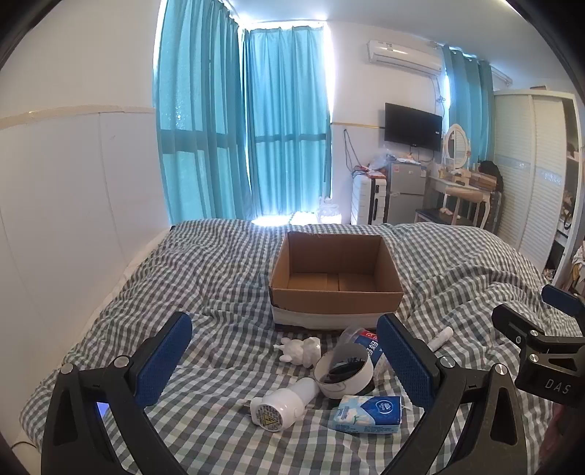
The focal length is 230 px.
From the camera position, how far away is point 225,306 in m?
0.449

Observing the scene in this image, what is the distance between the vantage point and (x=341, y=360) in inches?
11.61

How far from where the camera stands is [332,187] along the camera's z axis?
2397 millimetres

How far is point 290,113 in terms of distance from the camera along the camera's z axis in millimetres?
2128

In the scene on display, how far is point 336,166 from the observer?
2.285 m

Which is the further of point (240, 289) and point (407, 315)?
point (240, 289)

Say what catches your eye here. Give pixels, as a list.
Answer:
- cardboard box (336, 289)

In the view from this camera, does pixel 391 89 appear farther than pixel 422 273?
Yes

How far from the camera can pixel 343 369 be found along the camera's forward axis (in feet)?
0.888

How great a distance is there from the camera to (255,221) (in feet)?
8.387

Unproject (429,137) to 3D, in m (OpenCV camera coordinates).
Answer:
(1.622, -1.255, 1.881)

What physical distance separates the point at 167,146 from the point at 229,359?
107.9cm

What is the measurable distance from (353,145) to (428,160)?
92.0cm

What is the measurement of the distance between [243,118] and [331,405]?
2496 mm

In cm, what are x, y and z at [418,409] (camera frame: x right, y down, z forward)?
(16.1, 18.9, 18.2)

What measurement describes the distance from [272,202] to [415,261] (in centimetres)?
222.1

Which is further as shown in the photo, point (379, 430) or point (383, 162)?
point (383, 162)

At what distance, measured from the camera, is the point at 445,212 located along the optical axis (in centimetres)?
158.9
